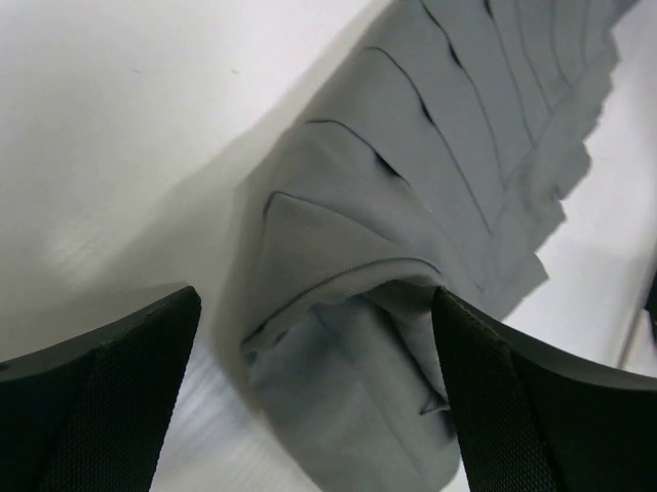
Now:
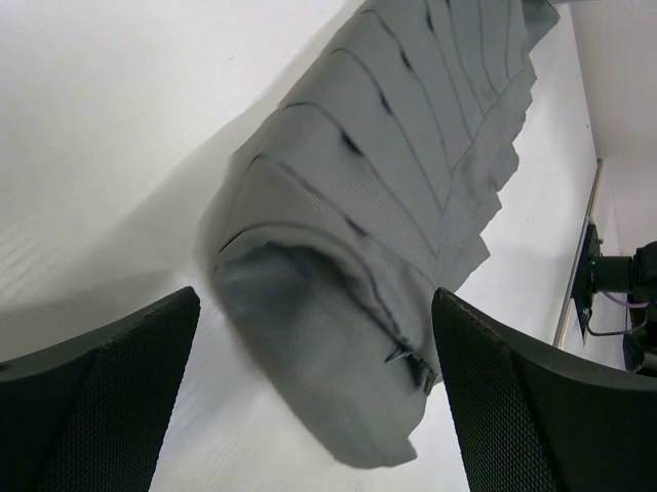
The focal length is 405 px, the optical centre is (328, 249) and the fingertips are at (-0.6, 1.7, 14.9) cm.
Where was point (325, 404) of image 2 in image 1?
[345, 472]
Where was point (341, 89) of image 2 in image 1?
[372, 98]
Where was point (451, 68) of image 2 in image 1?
[511, 58]
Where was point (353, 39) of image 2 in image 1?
[389, 34]
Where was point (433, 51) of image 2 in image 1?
[490, 40]
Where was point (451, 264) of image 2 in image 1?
[499, 291]
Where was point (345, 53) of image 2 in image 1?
[378, 52]
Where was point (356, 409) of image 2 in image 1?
[379, 476]
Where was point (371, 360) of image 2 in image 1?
[398, 415]
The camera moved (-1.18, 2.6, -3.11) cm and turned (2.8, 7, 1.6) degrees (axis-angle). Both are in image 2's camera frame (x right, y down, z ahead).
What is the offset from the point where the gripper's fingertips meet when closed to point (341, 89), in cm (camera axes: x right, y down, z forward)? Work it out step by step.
In image 1: (372, 98)
Lens distortion: small
Corrected for the turn = (372, 98) rotated by (-2.8, -7, -1.6) degrees = (318, 120)
Parallax in y = 120 − 89 = 31 px
Pixels from centre = 120 − 249 = -129 px
Depth = (focal length × move down − pixels from centre × move ahead) ÷ parallax = (405 × 2.6 − (-129) × (-3.11)) ÷ 31 = (1053 − 401.19) ÷ 31 = 651.81 ÷ 31 = 21.0 cm
Right of the camera = (x − centre x) × depth ÷ focal length = (341 − 328) × 21.0 ÷ 405 = 0.7 cm
Down from the camera = (y − centre y) × depth ÷ focal length = (89 − 249) × 21.0 ÷ 405 = -8.3 cm
Offset = (right, down, depth) − fingertips = (0.7, -8.3, 21.0) − (-0.6, 1.7, 14.9) = (1.3, -10.0, 6.1) cm
Between the fingers? no
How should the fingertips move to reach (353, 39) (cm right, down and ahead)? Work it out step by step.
In image 1: (389, 34)
Lens distortion: small
Corrected for the turn = (389, 34) rotated by (-2.8, -7, -1.6) degrees = (333, 60)
Parallax in y = 60 − 39 = 21 px
Pixels from centre = 60 − 249 = -189 px
Depth = (focal length × move down − pixels from centre × move ahead) ÷ parallax = (405 × 2.6 − (-189) × (-3.11)) ÷ 21 = (1053 − 587.79) ÷ 21 = 465.21 ÷ 21 = 22.2 cm
Right of the camera ≈ 1.4 cm
Down from the camera ≈ -11.7 cm
Offset = (right, down, depth) − fingertips = (1.4, -11.7, 22.2) − (-0.6, 1.7, 14.9) = (2.0, -13.4, 7.3) cm
Between the fingers? no
